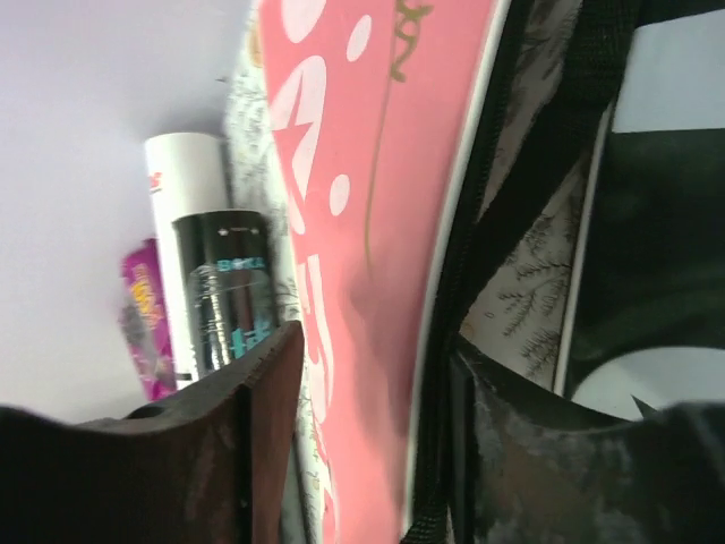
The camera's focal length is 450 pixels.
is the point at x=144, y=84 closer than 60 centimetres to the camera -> Yes
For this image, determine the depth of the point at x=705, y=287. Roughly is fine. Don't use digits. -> Twelve centimetres
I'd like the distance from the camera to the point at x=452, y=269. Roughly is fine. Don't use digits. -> Thirteen centimetres
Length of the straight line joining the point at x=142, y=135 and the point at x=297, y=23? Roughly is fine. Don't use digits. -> Twenty-five centimetres
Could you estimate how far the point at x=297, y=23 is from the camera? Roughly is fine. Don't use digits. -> Twenty-two centimetres
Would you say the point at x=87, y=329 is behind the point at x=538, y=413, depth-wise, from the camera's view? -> Yes
